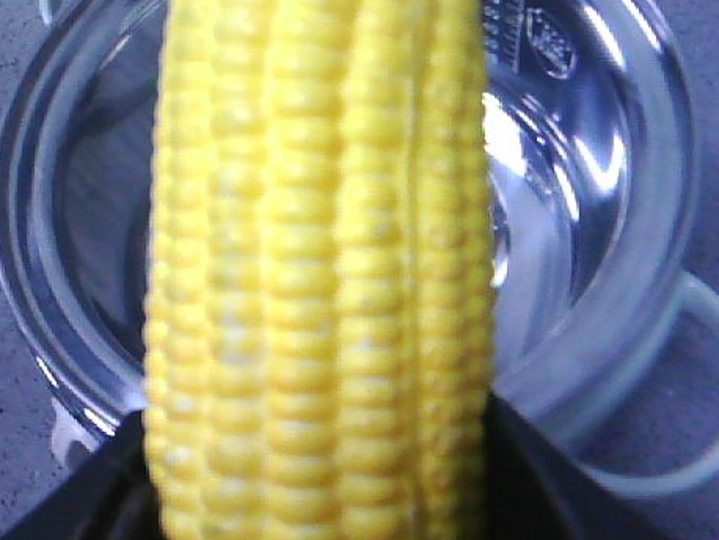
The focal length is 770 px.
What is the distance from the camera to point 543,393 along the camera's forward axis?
21.6 cm

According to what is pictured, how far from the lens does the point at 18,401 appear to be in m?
0.374

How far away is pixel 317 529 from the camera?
3.11 inches

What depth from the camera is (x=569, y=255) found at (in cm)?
32.2

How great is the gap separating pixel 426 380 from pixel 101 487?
0.036 meters

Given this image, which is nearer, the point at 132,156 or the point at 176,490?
the point at 176,490

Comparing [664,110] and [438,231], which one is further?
[664,110]

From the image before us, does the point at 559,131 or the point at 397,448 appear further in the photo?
the point at 559,131

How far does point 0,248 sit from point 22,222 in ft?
0.042

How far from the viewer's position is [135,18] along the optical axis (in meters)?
0.300

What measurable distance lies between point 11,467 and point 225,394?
0.327 m

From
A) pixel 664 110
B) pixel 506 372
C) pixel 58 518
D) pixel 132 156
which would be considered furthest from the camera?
pixel 132 156

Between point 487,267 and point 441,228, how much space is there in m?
0.011

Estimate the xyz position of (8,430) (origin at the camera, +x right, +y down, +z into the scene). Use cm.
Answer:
(-17.0, 7.8, 36.7)

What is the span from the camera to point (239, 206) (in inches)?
3.19

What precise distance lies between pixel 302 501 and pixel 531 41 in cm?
26.8

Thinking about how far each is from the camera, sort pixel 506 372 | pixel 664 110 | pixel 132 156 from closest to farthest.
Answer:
pixel 506 372, pixel 664 110, pixel 132 156

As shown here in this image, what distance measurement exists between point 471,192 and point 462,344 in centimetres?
1.8

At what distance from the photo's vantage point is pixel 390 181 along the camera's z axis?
0.275ft

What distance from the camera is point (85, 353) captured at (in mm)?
237

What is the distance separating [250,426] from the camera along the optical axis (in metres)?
0.079

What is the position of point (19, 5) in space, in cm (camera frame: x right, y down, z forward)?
(-22.0, -17.1, 48.5)

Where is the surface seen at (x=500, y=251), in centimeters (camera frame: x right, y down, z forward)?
(5.9, -0.8, 33.2)
